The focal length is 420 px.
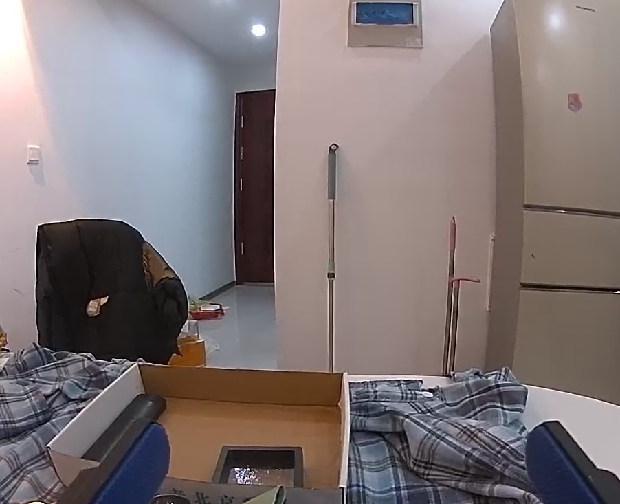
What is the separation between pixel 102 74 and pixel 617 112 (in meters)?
2.745

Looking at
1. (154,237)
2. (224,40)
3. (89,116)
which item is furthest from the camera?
(224,40)

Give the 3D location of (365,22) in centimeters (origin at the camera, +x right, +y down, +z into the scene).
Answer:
(22.4, -103.8, 168.7)

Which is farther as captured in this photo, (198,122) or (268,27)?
(198,122)

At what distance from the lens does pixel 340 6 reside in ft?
5.591

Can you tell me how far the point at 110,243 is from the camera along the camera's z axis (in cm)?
151.5

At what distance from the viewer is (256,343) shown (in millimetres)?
2836

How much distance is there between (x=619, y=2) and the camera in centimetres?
99.5

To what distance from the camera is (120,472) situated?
7.5 centimetres

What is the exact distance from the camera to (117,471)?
75mm

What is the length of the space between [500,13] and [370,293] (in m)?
1.300

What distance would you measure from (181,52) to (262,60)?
1.146 meters

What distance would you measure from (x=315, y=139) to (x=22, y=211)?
4.933ft

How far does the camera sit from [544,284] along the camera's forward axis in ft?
3.927

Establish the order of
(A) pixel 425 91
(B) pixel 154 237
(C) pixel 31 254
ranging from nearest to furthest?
1. (A) pixel 425 91
2. (C) pixel 31 254
3. (B) pixel 154 237

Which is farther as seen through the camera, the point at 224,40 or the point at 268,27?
the point at 224,40

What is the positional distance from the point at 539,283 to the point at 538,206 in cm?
24.6

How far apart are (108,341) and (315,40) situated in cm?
153.2

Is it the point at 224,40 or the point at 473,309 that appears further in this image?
the point at 224,40

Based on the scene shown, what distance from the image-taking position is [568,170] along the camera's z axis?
3.722 ft

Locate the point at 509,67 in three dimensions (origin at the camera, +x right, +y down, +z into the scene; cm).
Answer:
(68.6, -67.7, 128.2)

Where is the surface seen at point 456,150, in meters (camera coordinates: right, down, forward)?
(0.606, -0.440, 1.670)

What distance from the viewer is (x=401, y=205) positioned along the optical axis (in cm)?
174.2
